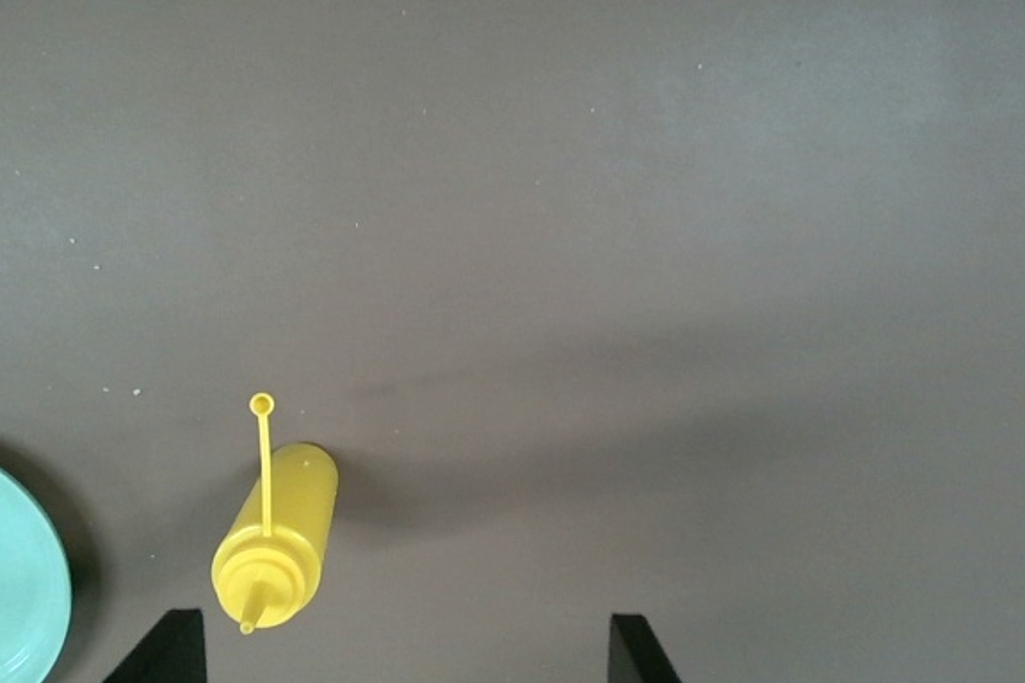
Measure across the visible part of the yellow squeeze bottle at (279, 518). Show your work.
Physical size ~ 4.3 cm
Edge pixels: (241, 510), (328, 530)
Size in the image = sqrt((328 - 241)**2 + (530 - 510)**2) = 89 px
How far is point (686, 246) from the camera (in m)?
0.440
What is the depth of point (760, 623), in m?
0.492
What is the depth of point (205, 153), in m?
0.400
